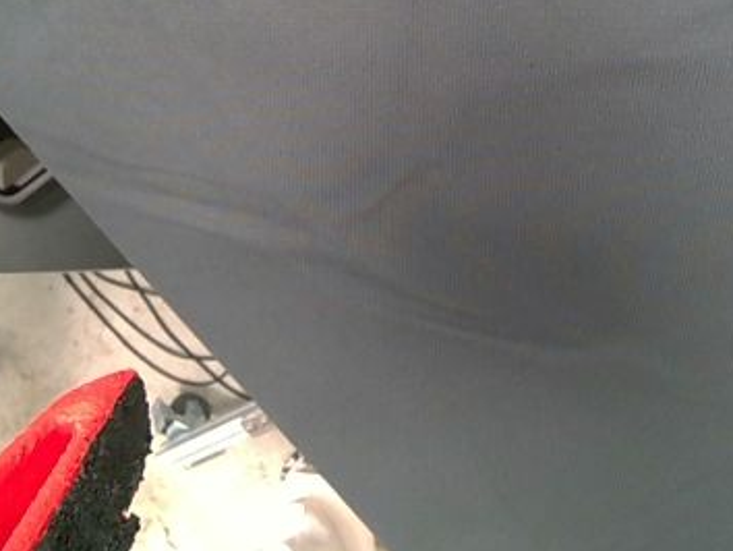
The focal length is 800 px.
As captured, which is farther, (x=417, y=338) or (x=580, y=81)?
(x=417, y=338)

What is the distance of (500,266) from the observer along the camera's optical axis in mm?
246

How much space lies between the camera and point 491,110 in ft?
0.727

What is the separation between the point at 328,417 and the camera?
0.286 metres

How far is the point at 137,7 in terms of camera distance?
0.726ft

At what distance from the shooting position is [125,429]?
9.3cm

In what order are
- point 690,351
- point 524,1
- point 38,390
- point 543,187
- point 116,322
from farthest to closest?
point 38,390 → point 116,322 → point 690,351 → point 543,187 → point 524,1

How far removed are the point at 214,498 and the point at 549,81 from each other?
59.89 inches

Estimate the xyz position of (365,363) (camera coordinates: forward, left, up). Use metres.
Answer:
(0.272, 0.000, -0.029)

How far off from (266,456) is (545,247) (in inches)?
53.51

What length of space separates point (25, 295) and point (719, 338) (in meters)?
1.402

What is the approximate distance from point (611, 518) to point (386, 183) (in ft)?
0.488

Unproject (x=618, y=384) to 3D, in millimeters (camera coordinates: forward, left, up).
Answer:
(261, -82, -35)

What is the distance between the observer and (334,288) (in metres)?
0.259

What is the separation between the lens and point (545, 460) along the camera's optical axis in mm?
281

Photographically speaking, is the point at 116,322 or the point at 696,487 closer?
the point at 696,487

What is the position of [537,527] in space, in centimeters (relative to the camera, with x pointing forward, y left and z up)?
(29.6, -6.2, -9.1)

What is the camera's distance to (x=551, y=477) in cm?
28.4

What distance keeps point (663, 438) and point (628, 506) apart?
0.032 meters

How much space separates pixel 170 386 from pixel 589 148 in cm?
136.1

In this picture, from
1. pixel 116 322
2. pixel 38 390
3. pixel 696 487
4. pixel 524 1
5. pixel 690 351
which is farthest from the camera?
pixel 38 390

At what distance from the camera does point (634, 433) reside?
0.270 meters

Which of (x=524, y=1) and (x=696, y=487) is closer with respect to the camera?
(x=524, y=1)
